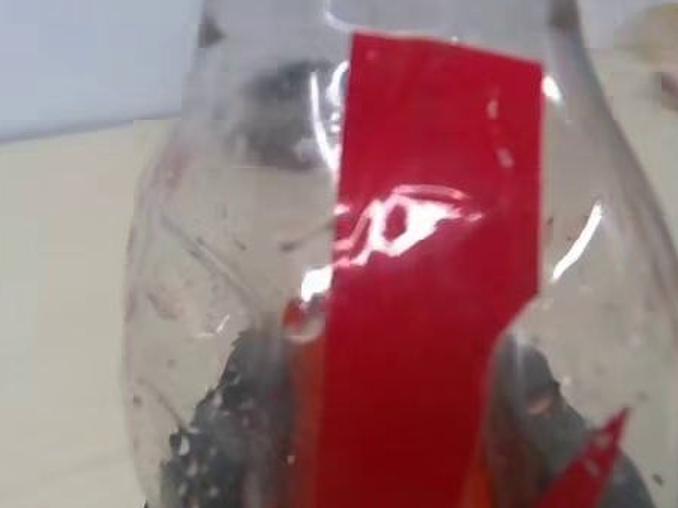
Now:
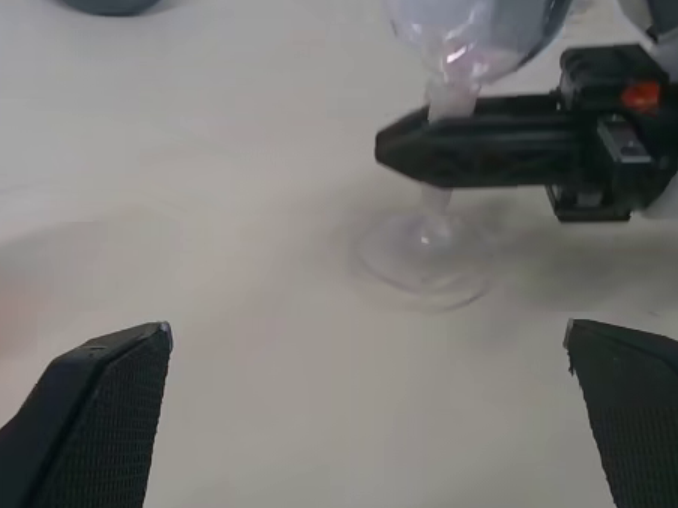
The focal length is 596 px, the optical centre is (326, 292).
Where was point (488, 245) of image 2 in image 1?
out of view
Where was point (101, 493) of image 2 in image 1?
on the gripper
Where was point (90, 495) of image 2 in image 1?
on the gripper
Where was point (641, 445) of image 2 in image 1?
on the gripper
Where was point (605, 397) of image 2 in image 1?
on the gripper
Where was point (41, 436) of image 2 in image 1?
on the gripper
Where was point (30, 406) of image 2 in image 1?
on the gripper
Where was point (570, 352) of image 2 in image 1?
on the gripper
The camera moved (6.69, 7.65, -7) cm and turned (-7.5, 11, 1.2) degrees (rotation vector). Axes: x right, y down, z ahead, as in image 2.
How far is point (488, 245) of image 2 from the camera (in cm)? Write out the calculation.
Same point in image 1: out of view, so can't triangulate
Depth by eye ≈ 31.0 cm
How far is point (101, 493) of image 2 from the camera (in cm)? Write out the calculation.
Same point in image 1: it moves with the camera, so can't triangulate
Depth by eye ≈ 7.1 cm
